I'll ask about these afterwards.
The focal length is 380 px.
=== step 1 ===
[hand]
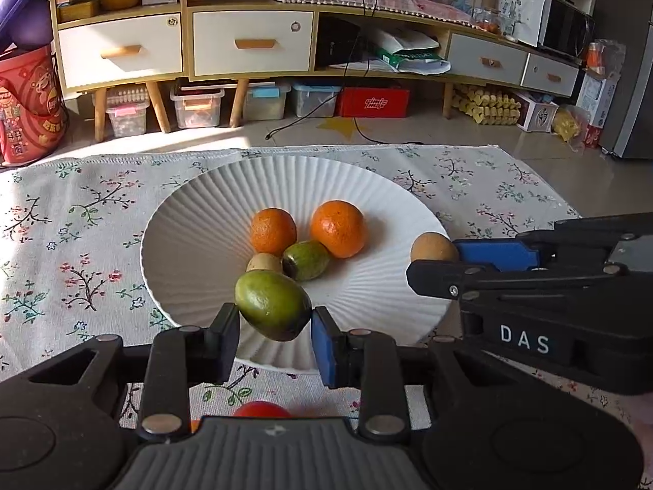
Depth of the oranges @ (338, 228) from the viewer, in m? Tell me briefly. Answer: Somewhere near 0.259 m.
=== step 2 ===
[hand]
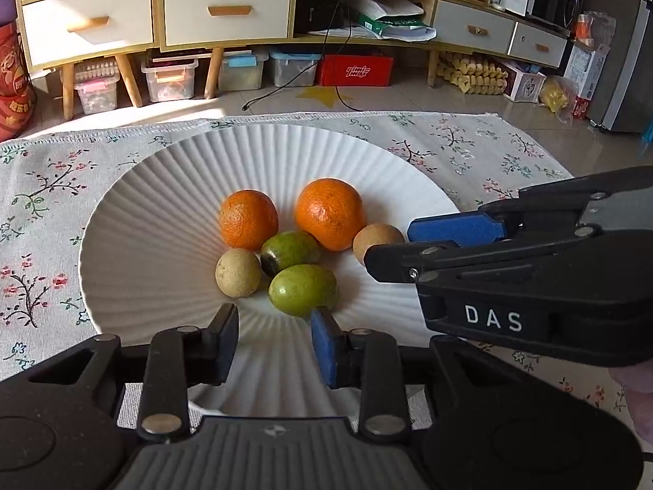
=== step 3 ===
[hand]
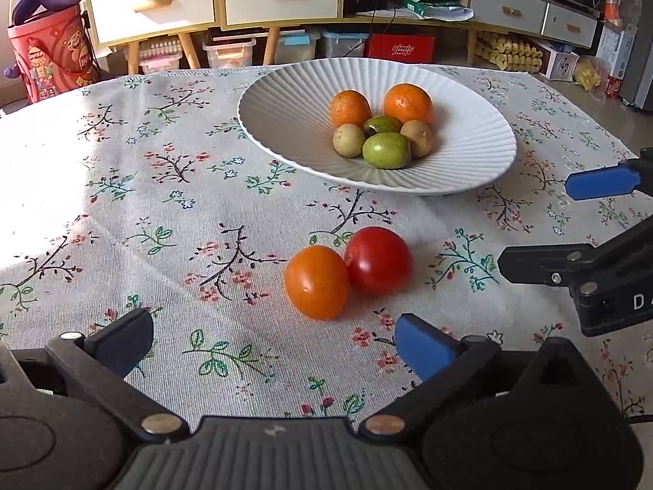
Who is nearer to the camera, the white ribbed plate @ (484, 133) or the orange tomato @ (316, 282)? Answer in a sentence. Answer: The orange tomato is closest.
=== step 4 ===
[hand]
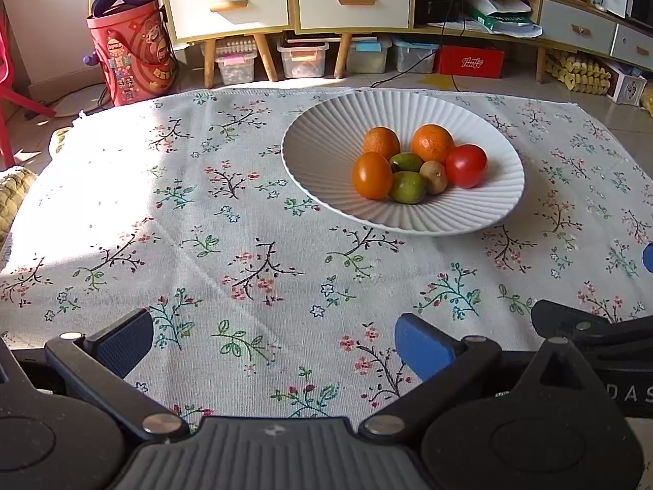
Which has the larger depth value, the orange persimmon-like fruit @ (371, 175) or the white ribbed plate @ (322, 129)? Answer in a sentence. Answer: It's the white ribbed plate.
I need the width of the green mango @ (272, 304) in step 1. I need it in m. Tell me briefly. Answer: Probably around 0.033 m.
